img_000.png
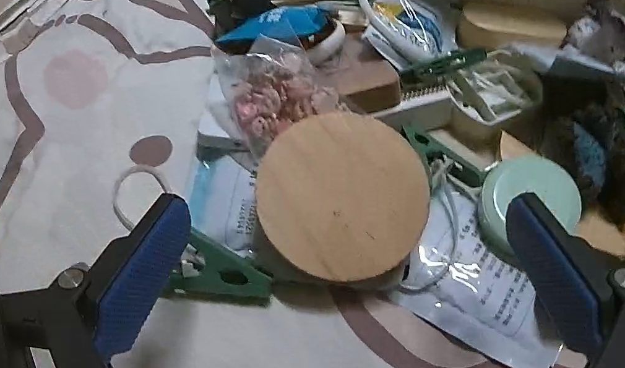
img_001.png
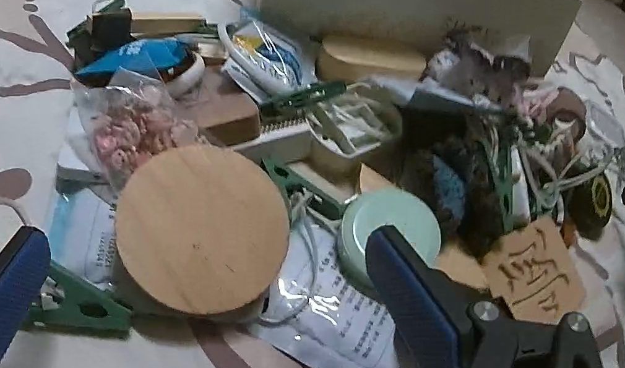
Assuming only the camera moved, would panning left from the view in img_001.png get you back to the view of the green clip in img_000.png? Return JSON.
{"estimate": "yes"}
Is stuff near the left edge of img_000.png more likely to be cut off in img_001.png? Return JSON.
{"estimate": "yes"}
